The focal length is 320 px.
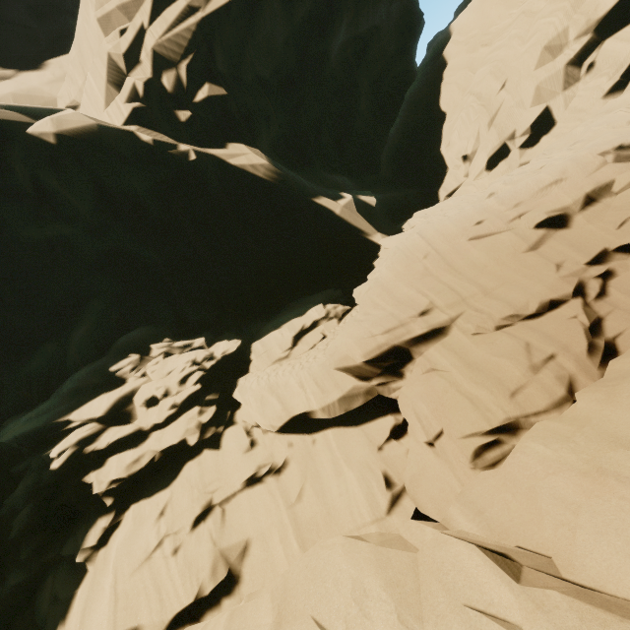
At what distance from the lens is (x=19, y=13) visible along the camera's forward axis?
25.5 m

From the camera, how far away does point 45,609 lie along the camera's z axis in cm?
861

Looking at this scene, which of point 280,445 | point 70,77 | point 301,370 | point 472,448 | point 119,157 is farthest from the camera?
point 70,77

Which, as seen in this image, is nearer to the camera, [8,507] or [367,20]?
[8,507]

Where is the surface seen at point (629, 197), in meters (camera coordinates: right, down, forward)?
(10.39, -3.89, 10.41)

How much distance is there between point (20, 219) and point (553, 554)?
2089 cm

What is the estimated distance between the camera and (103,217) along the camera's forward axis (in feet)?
52.4

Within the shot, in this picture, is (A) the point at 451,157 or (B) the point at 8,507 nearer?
(B) the point at 8,507

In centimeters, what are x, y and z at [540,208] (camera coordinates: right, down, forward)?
(788, -372, 1098)

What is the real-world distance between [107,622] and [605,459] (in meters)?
11.1

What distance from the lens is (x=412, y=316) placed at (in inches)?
404

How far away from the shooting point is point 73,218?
15484mm

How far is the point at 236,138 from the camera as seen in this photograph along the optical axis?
18.2 meters

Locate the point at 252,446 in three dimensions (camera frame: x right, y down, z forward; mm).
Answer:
(-2077, 4367, 10469)

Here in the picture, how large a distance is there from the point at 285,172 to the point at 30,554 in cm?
1856

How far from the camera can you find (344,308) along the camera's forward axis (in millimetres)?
14984

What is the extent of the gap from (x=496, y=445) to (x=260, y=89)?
23.7 metres

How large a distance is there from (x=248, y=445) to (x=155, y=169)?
46.6 feet

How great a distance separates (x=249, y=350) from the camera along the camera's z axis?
1459 centimetres

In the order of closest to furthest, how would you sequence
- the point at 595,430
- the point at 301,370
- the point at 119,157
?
1. the point at 595,430
2. the point at 301,370
3. the point at 119,157

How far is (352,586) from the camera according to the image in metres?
3.43

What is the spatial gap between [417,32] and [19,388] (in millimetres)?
38504

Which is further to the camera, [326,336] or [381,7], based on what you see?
[381,7]
